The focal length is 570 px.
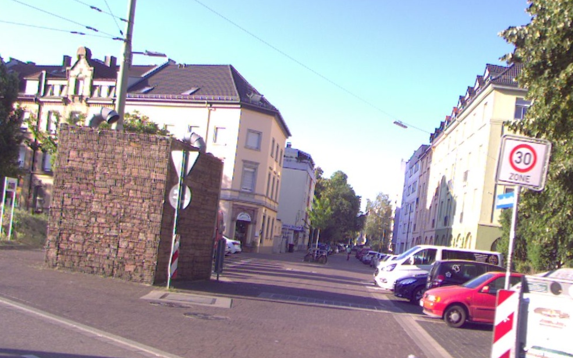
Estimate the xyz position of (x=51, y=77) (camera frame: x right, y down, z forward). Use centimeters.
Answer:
(-2207, -904, 6123)

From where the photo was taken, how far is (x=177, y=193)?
14.3 m

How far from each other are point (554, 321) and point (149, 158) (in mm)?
10613

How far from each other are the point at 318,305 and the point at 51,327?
758 cm

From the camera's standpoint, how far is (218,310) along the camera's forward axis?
1152cm

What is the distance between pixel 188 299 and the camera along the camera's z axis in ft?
42.3

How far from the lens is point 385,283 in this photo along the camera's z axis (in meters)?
20.5

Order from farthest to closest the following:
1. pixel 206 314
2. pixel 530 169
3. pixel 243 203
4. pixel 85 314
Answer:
pixel 243 203
pixel 206 314
pixel 85 314
pixel 530 169

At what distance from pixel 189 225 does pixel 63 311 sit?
6691mm

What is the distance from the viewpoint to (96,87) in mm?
57469

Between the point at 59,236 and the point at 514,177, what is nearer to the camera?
the point at 514,177

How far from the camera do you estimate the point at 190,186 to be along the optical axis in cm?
1603

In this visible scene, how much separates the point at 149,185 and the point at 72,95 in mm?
47058

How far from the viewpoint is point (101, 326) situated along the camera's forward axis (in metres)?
8.60

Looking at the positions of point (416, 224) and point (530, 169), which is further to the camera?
point (416, 224)

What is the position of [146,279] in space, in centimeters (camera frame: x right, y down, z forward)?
(-335, 239, 1456)

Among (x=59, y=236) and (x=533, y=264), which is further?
(x=533, y=264)

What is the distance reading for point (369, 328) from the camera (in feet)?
38.0

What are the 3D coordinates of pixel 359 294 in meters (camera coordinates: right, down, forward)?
(2.57, 3.93, 19.96)

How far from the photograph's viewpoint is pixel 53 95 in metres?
60.0

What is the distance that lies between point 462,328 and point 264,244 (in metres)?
39.5

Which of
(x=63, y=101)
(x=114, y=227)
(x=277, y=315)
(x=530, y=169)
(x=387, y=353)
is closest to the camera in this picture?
(x=530, y=169)

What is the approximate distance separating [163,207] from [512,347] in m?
9.63
